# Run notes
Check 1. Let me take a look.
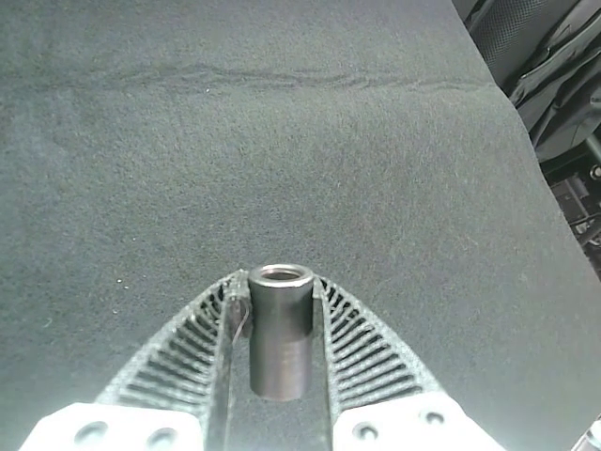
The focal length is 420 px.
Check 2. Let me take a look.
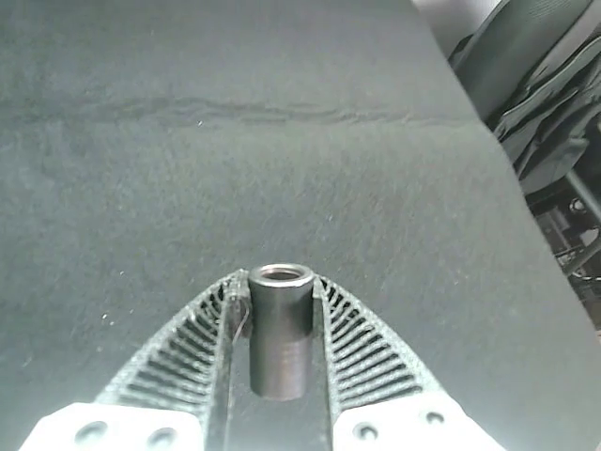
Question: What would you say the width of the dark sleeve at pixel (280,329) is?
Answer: 2 centimetres

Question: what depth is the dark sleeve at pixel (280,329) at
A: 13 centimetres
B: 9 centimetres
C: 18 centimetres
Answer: A

